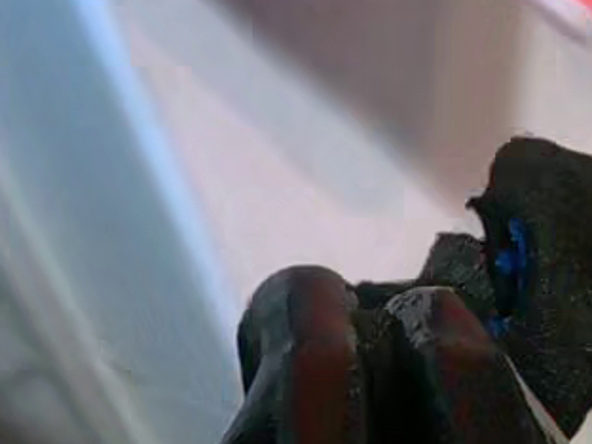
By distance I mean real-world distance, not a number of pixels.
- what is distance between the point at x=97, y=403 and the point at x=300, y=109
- 0.192 metres
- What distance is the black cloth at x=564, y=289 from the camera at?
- 0.113 metres
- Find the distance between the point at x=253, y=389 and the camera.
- 0.074 metres
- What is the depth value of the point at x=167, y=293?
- 0.298 metres
